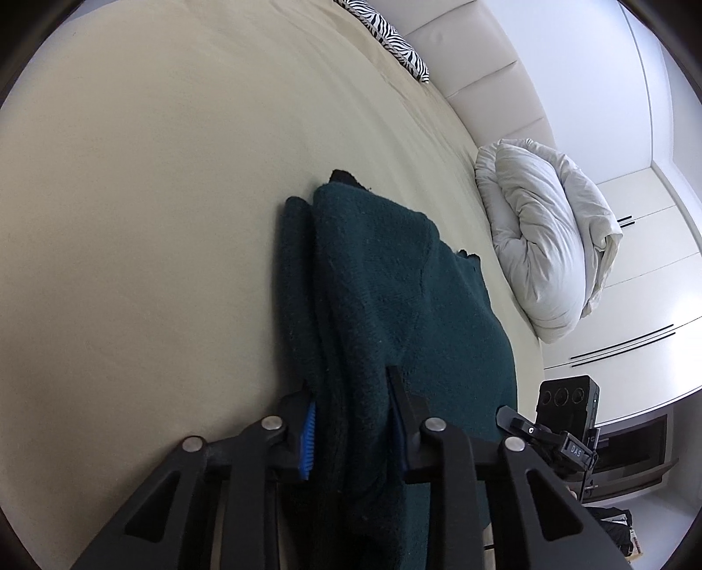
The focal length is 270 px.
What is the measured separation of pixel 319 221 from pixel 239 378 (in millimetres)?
75

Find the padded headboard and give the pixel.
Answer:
[482, 57]

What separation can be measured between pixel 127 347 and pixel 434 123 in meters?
0.782

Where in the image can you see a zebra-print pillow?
(395, 34)

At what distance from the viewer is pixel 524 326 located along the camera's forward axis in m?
0.658

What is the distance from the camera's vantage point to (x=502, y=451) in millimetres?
61

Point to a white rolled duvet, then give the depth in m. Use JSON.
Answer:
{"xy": [548, 236], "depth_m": 0.509}

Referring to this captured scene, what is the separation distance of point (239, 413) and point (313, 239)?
0.082 m

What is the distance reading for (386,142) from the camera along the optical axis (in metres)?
0.253

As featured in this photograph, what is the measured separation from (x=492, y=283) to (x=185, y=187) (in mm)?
495

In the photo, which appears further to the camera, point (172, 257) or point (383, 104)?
point (383, 104)

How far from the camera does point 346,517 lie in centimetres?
7.9

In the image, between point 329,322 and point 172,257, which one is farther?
point 329,322

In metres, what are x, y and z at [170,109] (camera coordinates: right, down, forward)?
(-0.087, -0.093, 0.081)

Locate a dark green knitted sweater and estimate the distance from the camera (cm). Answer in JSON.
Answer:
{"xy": [395, 280], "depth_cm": 14.0}

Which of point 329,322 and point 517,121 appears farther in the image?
point 517,121

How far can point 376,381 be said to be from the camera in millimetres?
93

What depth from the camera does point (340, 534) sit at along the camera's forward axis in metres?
0.076

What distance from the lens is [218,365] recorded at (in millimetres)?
83

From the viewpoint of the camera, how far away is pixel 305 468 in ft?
0.211

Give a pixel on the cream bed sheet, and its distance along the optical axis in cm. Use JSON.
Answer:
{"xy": [153, 197], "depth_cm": 7.5}

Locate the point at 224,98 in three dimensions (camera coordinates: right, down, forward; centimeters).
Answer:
(-7.2, -11.7, 10.7)
